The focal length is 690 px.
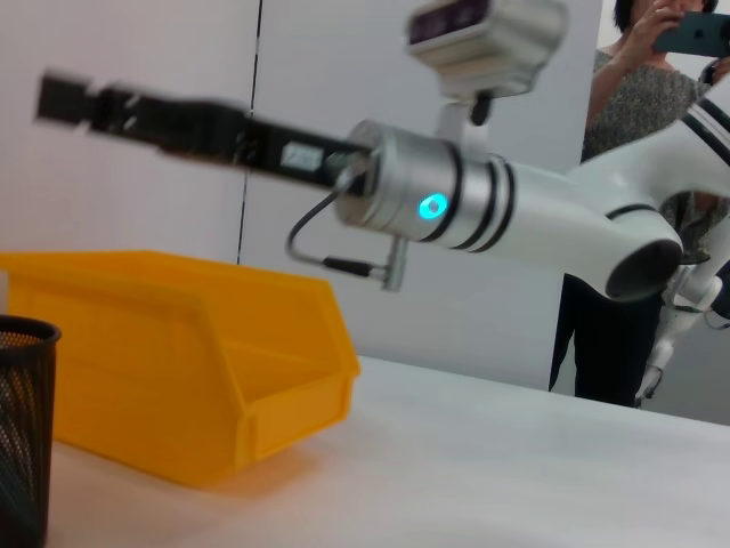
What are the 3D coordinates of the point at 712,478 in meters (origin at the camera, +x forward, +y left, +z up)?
(0.536, -0.271, -0.154)

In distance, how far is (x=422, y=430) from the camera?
0.576 metres

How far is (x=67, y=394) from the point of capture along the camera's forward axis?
1.511ft

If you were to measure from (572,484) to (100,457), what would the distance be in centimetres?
32.3

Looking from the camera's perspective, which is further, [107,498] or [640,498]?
[640,498]

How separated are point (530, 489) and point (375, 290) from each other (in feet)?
1.318

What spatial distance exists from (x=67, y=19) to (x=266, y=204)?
13.41 inches

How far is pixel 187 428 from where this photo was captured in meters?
0.410

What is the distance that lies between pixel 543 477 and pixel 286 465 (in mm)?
184

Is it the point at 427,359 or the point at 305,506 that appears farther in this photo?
the point at 427,359

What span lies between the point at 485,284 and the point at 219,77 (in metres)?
0.389

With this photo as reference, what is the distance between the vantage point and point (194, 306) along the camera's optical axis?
1.292 feet

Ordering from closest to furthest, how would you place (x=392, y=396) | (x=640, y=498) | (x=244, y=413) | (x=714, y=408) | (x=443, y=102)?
(x=244, y=413)
(x=640, y=498)
(x=392, y=396)
(x=443, y=102)
(x=714, y=408)

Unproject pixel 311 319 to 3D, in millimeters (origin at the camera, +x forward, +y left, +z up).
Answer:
(506, 33, -31)

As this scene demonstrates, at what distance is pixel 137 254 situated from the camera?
1.883 feet

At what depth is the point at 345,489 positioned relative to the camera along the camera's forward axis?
0.447m

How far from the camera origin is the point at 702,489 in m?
0.511

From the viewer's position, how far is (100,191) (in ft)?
2.120

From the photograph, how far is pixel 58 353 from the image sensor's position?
0.459 m

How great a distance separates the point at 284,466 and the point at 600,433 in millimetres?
303

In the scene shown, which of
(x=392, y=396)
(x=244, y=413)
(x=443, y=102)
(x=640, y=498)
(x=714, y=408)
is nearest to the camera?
(x=244, y=413)

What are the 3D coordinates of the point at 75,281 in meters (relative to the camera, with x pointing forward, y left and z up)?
(0.438, 0.176, -0.003)
